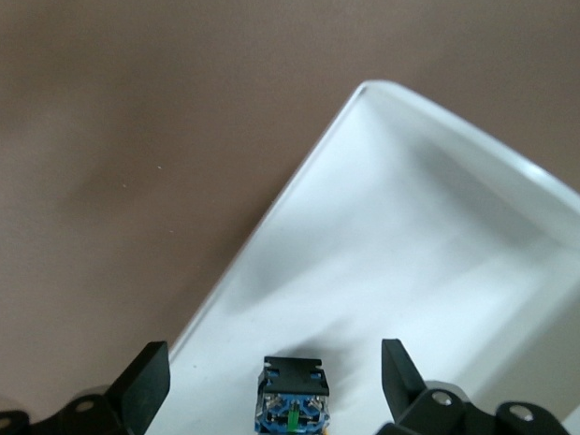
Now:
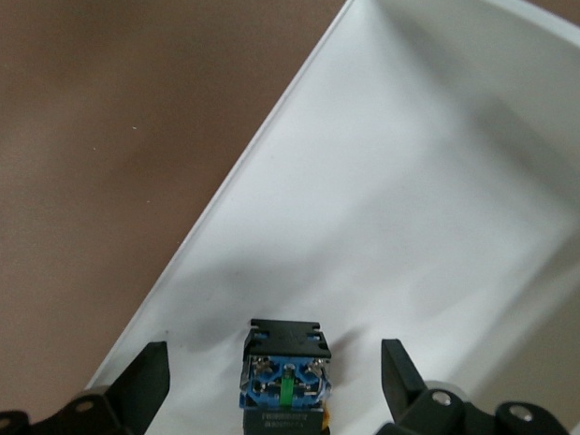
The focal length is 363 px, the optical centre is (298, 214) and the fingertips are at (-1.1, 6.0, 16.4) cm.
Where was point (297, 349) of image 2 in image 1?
[301, 387]
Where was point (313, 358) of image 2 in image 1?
[315, 395]
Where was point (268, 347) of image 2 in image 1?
[278, 386]
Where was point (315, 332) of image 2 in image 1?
[317, 370]
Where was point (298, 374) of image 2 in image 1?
[302, 408]
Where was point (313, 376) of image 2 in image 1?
[315, 409]
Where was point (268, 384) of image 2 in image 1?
[277, 415]
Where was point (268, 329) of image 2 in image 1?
[278, 367]
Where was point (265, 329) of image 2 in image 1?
[275, 367]
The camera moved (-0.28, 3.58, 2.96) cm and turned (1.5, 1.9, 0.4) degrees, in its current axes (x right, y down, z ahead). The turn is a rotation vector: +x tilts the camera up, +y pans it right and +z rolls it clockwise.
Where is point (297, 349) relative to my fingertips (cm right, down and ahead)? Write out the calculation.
In image 1: (301, 387)
Lens distortion: small
Corrected for the turn = (301, 387) rotated by (-1.5, -1.9, -0.4) degrees = (290, 399)
Shift in y = 399 − 349 = 50 px
Pixels from centre = 399 − 214 = 185 px
Depth = (focal length × move down − pixels from centre × move ahead) / shift = (363 × 3.58 − 185 × 2.96) / 50 = (1299.54 − 547.6) / 50 = 751.94 / 50 = 15.0 cm
Right of the camera = (x − centre x) × depth / focal length = (297 − 298) × 15.0 / 363 = 0.0 cm
Down from the camera = (y − centre y) × depth / focal length = (349 − 214) × 15.0 / 363 = 5.6 cm
From the fingertips = (right, down, depth) − fingertips = (0.0, 5.6, 15.0) − (-1.1, 6.0, 16.4) = (1.1, -0.4, -1.4) cm
Between the fingers? yes
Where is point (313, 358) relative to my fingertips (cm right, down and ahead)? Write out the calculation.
In image 1: (315, 395)
Lens distortion: small
Corrected for the turn = (315, 395) rotated by (-1.5, -1.9, -0.4) degrees = (304, 407)
Shift in y = 407 − 358 = 49 px
Pixels from centre = 407 − 214 = 193 px
Depth = (focal length × move down − pixels from centre × move ahead) / shift = (363 × 3.58 − 193 × 2.96) / 49 = (1299.54 − 571.28) / 49 = 728.26 / 49 = 14.9 cm
Right of the camera = (x − centre x) × depth / focal length = (313 − 298) × 14.9 / 363 = 0.6 cm
Down from the camera = (y − centre y) × depth / focal length = (358 − 214) × 14.9 / 363 = 5.9 cm
From the fingertips = (right, down, depth) − fingertips = (0.6, 5.9, 14.9) − (-1.1, 6.0, 16.4) = (1.7, -0.1, -1.5) cm
Between the fingers? yes
